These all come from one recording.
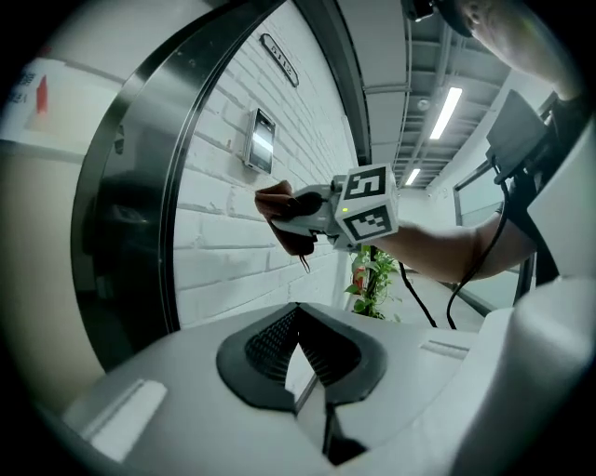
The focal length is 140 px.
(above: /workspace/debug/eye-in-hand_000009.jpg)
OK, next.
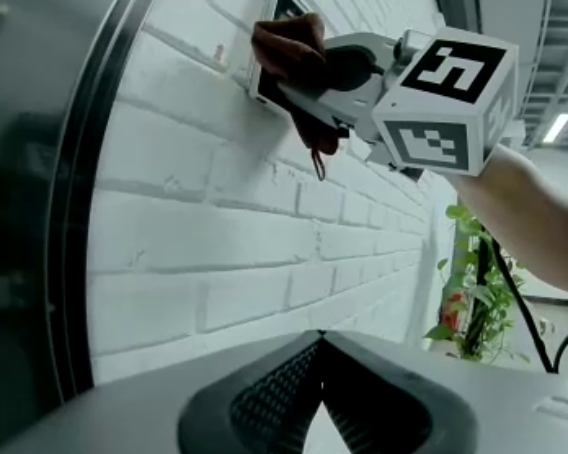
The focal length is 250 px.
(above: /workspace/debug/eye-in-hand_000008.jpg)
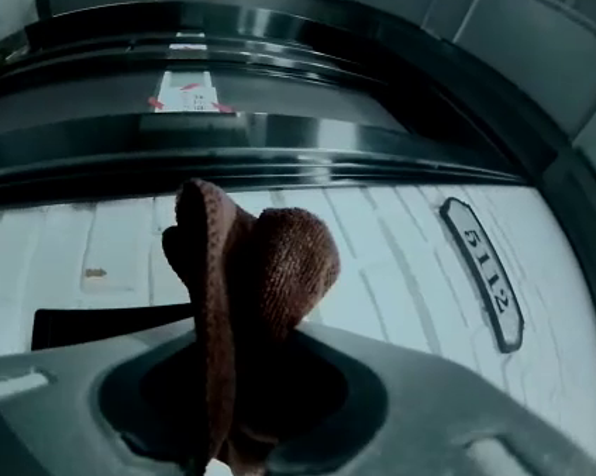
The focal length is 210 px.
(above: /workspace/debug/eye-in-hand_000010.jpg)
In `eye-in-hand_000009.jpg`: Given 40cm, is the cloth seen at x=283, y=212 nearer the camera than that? Yes.
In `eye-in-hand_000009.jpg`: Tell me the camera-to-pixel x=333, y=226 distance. About 18.9cm.
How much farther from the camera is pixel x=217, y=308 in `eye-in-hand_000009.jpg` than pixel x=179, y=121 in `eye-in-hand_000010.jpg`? 5.1cm.
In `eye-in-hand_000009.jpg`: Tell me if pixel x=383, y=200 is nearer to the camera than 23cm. Yes.
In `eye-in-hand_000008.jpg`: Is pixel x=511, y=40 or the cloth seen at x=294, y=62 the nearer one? The cloth seen at x=294, y=62.
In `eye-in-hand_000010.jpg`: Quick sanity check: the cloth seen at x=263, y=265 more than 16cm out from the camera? No.
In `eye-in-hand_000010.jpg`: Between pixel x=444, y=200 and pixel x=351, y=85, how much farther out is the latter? About 71.5cm.
